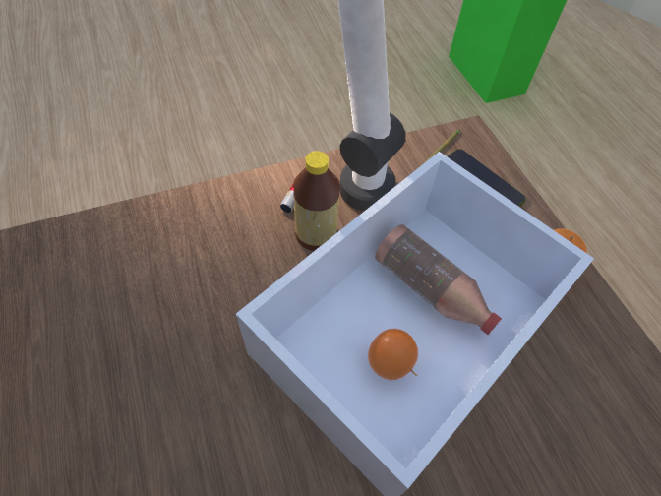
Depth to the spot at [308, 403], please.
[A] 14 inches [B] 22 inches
B
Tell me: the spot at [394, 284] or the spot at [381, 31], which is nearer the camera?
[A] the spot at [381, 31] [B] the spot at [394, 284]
A
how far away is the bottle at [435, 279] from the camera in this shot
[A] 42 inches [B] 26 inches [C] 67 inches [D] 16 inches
B
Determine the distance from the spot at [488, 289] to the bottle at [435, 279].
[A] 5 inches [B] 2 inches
A
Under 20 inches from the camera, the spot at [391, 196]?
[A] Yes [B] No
B
